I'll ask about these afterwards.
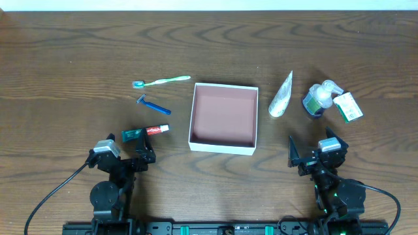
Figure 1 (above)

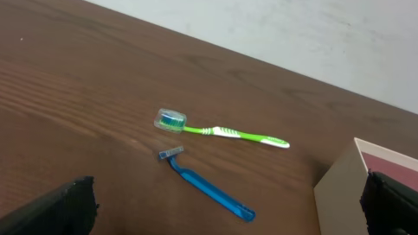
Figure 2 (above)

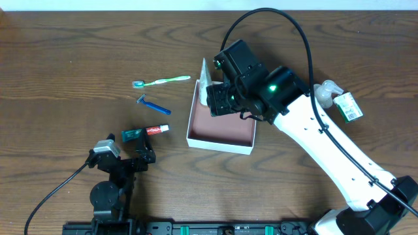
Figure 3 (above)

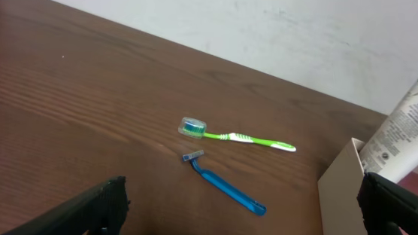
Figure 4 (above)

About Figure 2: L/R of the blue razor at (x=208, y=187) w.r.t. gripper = left
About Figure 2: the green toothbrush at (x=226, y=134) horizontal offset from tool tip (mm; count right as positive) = 3
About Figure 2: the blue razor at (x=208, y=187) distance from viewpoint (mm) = 291
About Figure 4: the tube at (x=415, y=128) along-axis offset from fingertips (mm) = 133
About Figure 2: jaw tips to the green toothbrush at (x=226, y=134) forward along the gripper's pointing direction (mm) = 239
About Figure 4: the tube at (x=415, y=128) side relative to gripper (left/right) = right
